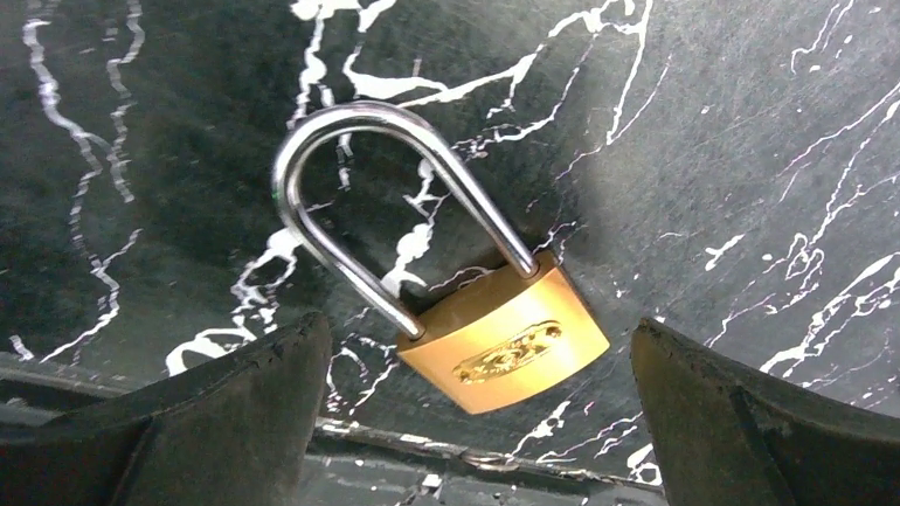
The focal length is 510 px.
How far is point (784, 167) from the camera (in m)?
0.15
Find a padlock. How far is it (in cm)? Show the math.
Position in the image: (507, 337)
Opposite edges: (372, 305), (491, 202)
Apparent span = √((491 - 372)² + (305 - 202)²) = 157 px
Actual span ≈ 4.6 cm
Distance from the camera = focal length · actual span / apparent span = 510 · 4.6 / 157 = 14.9 cm
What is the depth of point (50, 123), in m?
0.11
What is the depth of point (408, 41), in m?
0.11
